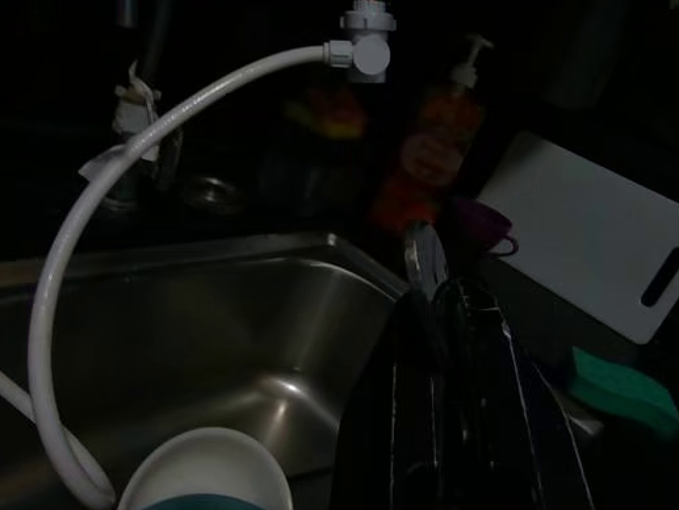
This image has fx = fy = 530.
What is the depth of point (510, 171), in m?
0.831
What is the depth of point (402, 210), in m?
0.698
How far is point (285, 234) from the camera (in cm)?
60.9
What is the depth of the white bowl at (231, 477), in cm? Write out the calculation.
Real size ≈ 13.0 cm
Edge pixels: (133, 476), (286, 478)
Size in pixels = √((286 - 133)² + (478 - 476)²) = 153 px
Depth = focal length × real size / size in pixels = 530 × 13.0 / 153 = 45.0 cm
